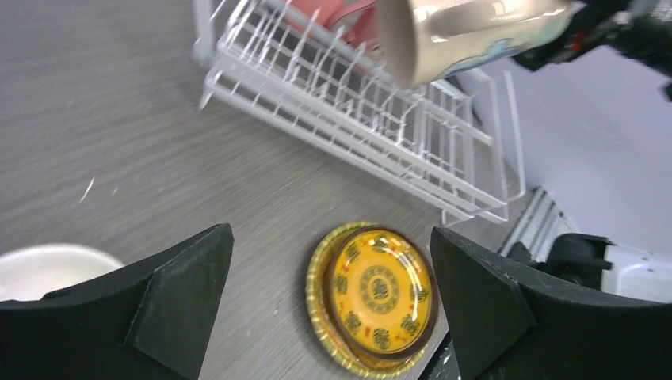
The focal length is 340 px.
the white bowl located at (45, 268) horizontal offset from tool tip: 0.205 meters left
